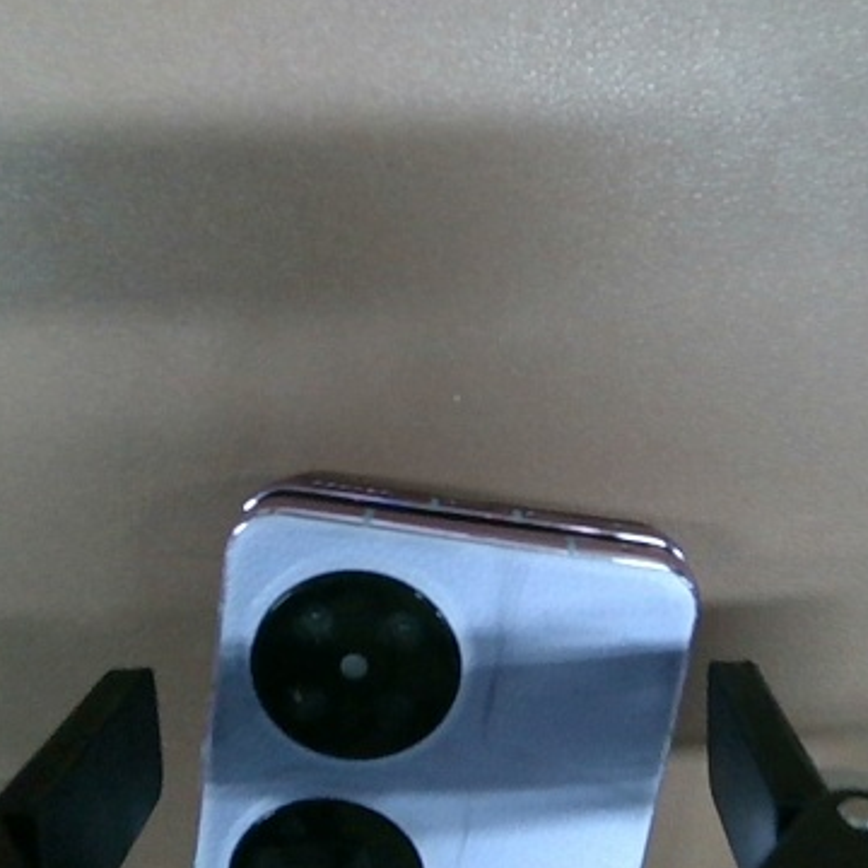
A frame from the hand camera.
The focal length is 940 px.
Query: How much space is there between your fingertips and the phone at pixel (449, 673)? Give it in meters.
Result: About 0.021 meters.
